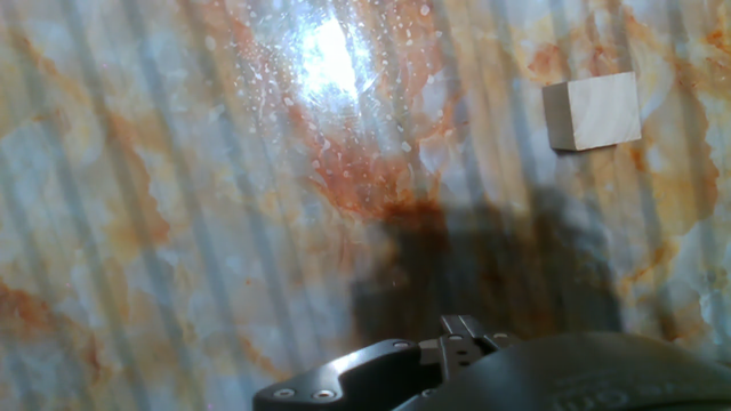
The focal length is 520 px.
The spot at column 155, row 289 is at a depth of 0.430 m.
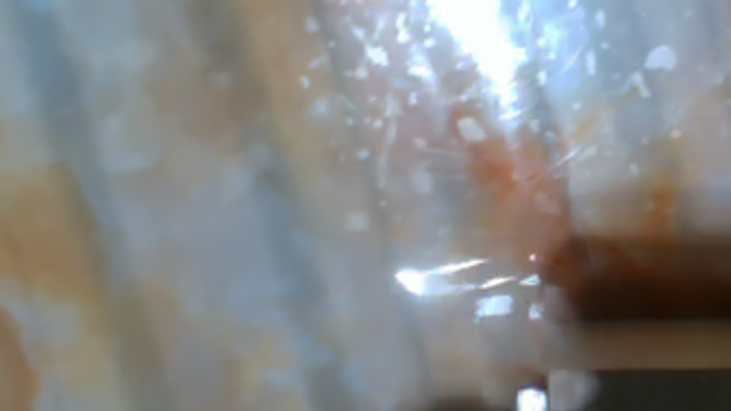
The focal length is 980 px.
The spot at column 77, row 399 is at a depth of 0.262 m.
